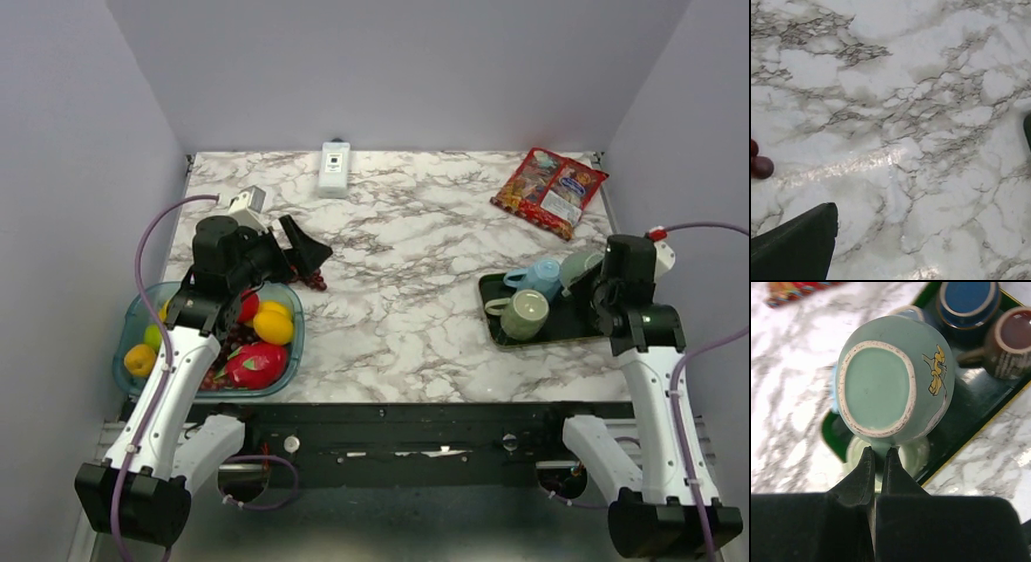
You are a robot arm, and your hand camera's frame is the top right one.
nearest pick (pixel (1016,7), pixel (861,67)):
pixel (861,67)
nearest pick (pixel (937,31), pixel (900,176)):
pixel (900,176)
distance camera to pixel (902,64):
0.460 m
pixel (961,210) distance to camera:
0.450 m
lens-to-pixel (898,234) distance:
0.404 m
3D dist pixel (900,176) to pixel (898,234):
0.064 m
